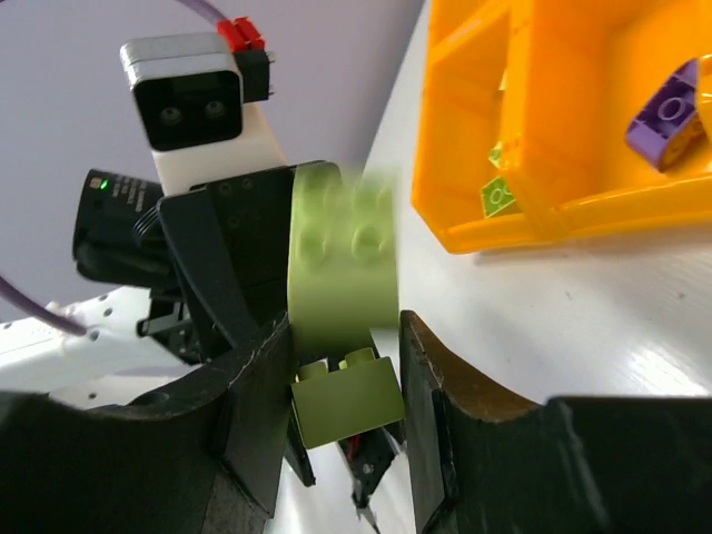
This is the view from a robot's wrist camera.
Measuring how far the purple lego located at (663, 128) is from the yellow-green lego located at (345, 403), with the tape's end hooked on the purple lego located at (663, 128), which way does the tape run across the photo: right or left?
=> left
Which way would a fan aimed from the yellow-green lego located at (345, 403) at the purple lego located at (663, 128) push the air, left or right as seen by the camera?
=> right
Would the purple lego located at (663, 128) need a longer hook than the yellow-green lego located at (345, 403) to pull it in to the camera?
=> yes
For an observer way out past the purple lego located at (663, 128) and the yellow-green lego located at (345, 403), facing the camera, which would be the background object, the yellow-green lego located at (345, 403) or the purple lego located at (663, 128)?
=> the yellow-green lego
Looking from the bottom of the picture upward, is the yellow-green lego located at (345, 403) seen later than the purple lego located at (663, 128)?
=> no
